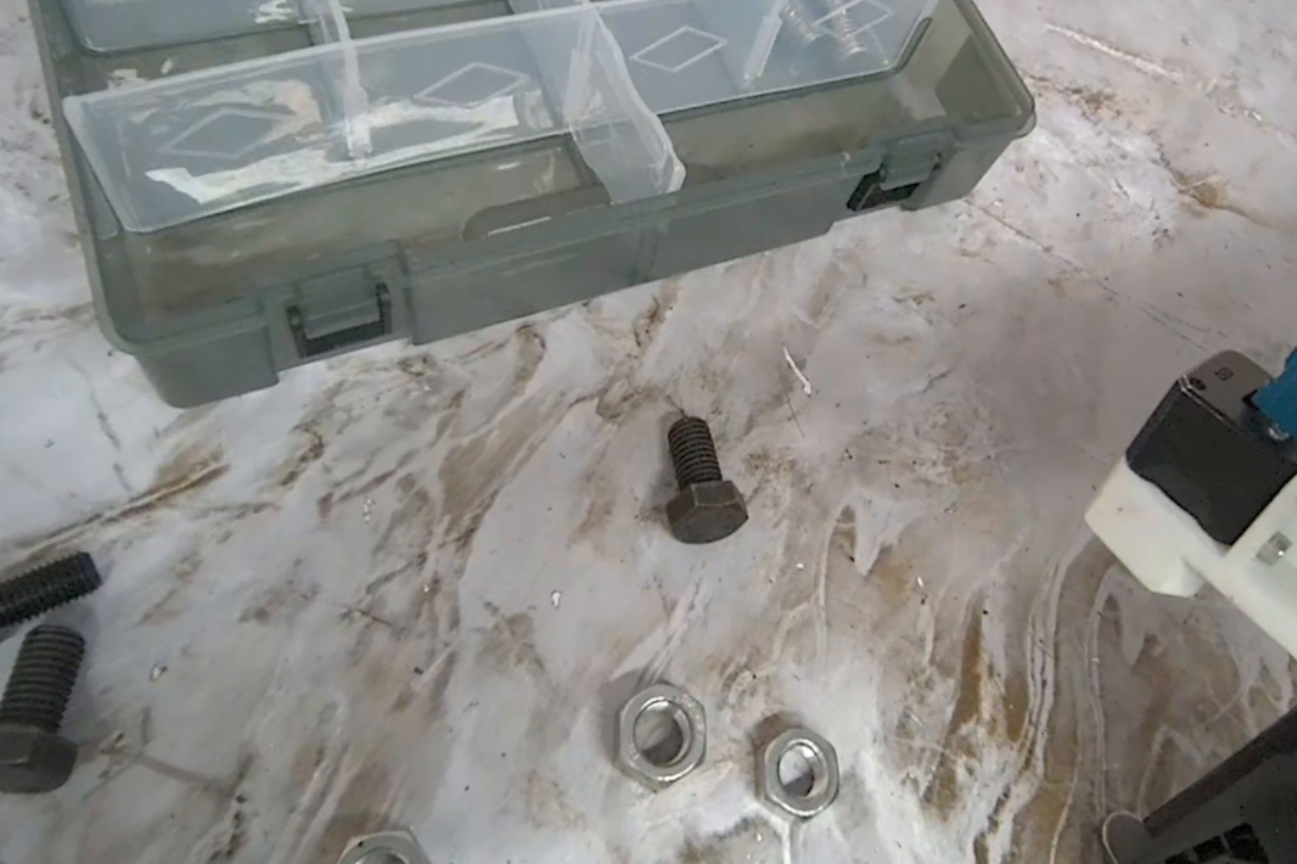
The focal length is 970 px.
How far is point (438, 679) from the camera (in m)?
0.262
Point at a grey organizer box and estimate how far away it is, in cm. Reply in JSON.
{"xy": [482, 116], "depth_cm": 31.8}
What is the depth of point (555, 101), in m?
0.325
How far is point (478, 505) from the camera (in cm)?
28.5
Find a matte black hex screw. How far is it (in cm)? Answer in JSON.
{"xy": [703, 511], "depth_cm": 27.9}
